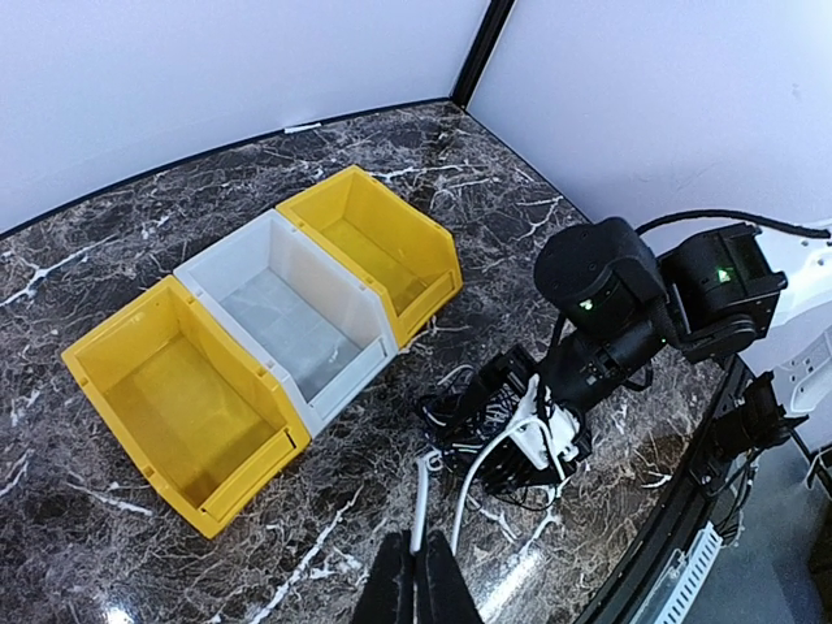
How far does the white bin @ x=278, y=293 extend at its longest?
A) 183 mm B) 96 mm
A
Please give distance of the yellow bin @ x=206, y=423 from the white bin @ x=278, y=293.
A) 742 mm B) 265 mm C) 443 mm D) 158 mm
D
